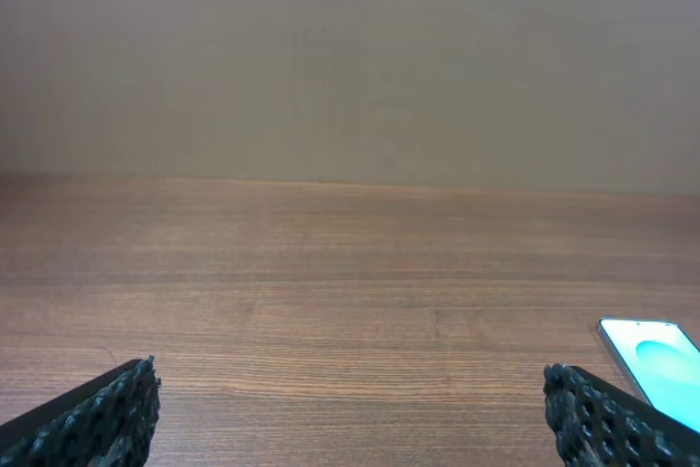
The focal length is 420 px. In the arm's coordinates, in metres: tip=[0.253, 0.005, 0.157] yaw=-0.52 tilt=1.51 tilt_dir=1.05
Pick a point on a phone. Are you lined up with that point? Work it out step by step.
Phone: pixel (681, 384)
Where the gripper would land if it went straight down: below the picture
Error right in the picture ≈ 0.245 m
Error up in the picture ≈ 0.148 m
Picture right, in the arm's axes = (cos(yaw), sin(yaw)) = (cos(-0.52), sin(-0.52)) = (0.868, -0.497)
Picture up, in the arm's axes = (-sin(yaw), cos(yaw)) = (0.497, 0.868)
Move = error right · picture right + error up · picture up = 0.245 · (0.868, -0.497) + 0.148 · (0.497, 0.868) = (0.286, 0.007) m
Goal = tip + move = (0.253, 0.005) + (0.286, 0.007) = (0.539, 0.012) m
Distance to move = √(0.286² + 0.007²) = 0.286 m
Lined up (within 0.02 m)? 0.286 ≥ 0.02, so no
